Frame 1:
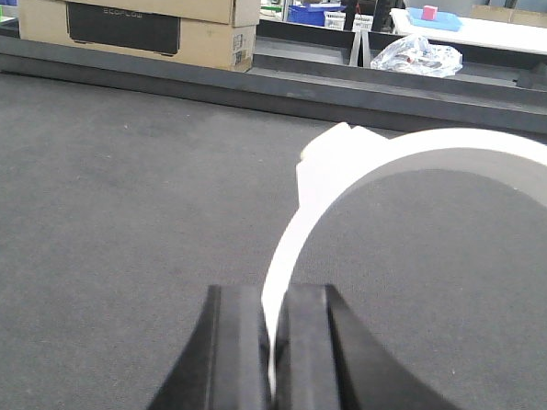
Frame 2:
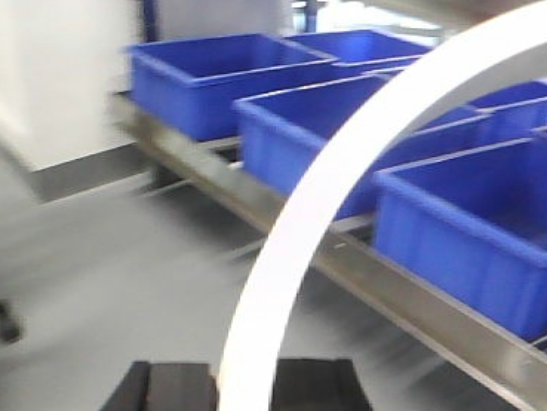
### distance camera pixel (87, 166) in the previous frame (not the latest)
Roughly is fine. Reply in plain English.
Maybe 73 cm.

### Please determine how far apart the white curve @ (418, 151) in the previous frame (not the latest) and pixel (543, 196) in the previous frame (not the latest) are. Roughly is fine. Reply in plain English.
Somewhere around 5 cm.

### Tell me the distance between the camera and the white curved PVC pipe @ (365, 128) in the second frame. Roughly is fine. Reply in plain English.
It's about 12 cm away.

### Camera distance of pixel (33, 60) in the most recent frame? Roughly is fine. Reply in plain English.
212 cm or so.

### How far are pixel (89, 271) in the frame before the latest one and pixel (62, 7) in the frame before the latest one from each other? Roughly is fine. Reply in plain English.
Roughly 70 cm in a straight line.

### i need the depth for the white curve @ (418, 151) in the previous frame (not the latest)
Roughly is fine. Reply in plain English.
Approximately 13 cm.

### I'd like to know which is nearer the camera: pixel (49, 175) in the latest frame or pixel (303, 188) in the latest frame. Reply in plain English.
Closer: pixel (303, 188) in the latest frame

